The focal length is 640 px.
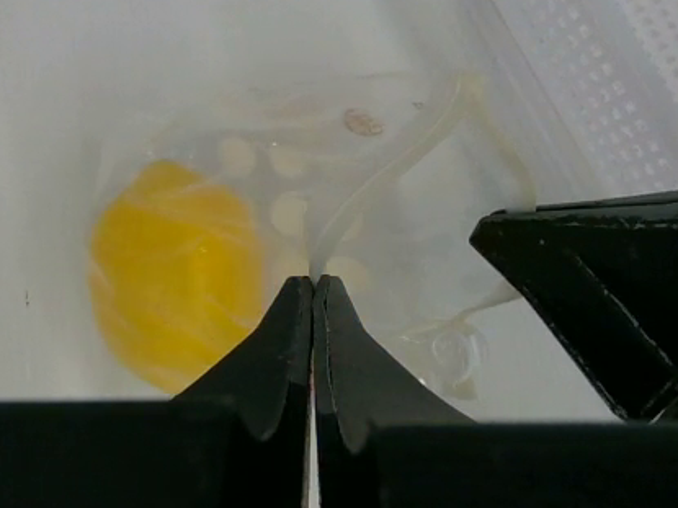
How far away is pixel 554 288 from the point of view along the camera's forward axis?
206mm

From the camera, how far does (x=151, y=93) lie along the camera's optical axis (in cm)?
31.5

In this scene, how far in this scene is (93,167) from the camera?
0.302m

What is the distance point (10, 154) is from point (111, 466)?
0.993ft

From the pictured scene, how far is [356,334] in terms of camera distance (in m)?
0.108

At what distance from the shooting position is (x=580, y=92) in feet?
1.098

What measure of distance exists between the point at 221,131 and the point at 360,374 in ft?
0.831

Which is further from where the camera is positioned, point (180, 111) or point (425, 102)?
point (425, 102)

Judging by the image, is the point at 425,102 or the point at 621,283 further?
the point at 425,102

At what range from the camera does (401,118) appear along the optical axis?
1.140ft

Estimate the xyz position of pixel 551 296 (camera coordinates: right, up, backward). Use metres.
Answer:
(0.067, -0.013, -0.207)

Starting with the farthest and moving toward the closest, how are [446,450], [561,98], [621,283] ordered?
1. [561,98]
2. [621,283]
3. [446,450]

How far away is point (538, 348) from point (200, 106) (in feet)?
0.725

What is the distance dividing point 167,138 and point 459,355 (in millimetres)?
186

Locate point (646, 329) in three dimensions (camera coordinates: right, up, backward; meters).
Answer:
(0.086, -0.021, -0.184)

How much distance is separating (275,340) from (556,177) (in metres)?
0.305

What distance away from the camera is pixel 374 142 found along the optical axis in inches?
13.38

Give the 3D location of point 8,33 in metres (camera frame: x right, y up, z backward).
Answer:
(-0.163, 0.109, -0.299)

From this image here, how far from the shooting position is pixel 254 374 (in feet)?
0.292

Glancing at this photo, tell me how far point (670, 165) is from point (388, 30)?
0.163 metres

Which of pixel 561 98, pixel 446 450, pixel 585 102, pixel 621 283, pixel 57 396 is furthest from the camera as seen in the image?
pixel 561 98

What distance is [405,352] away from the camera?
12.95 inches
